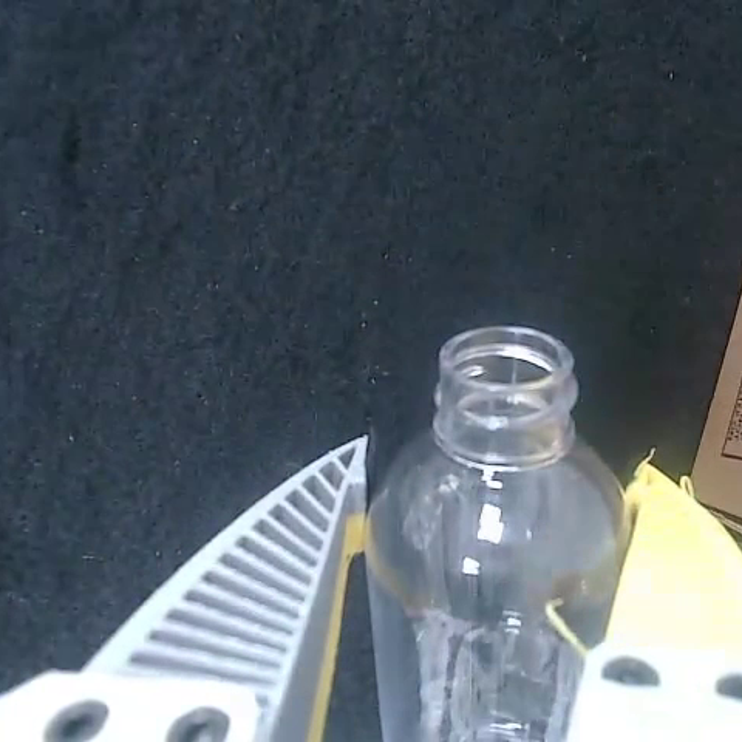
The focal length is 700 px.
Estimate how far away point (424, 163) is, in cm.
19.2
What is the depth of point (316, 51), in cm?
19.1
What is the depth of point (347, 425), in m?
0.187
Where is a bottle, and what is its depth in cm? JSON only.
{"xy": [496, 517], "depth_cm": 10.7}
